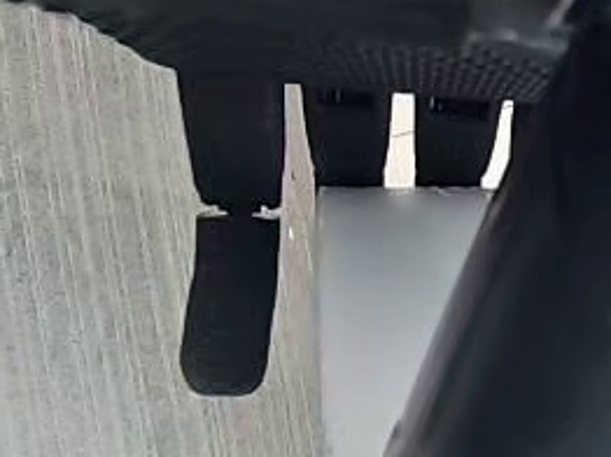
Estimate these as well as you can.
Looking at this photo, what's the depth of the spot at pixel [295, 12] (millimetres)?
56 mm

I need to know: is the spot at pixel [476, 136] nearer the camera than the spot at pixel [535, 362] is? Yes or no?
No

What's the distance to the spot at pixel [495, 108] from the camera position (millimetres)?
144 mm

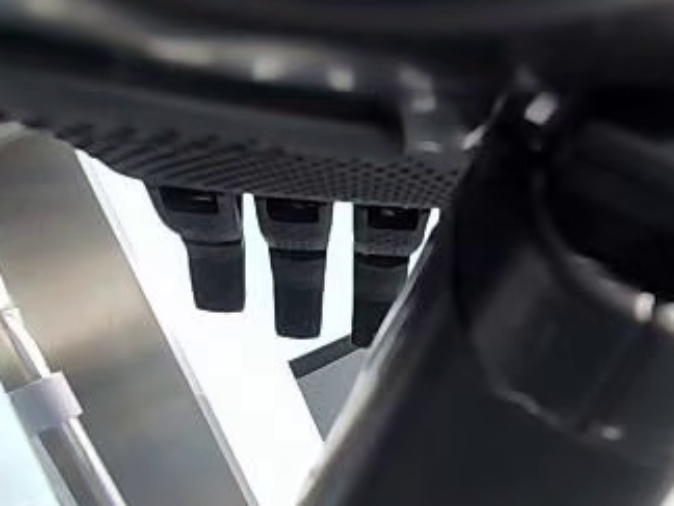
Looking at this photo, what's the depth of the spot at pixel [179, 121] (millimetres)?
67 mm

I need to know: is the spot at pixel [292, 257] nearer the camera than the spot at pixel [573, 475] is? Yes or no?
No

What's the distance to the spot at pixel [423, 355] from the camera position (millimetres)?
65 mm

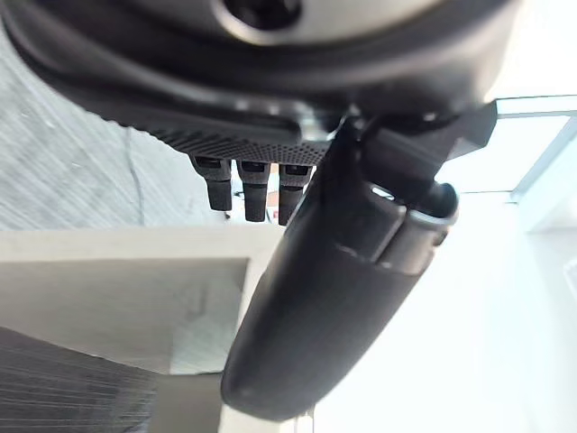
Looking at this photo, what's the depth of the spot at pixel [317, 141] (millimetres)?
72 mm

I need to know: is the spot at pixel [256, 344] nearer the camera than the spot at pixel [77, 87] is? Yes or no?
No

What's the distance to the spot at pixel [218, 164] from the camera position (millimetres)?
126 mm

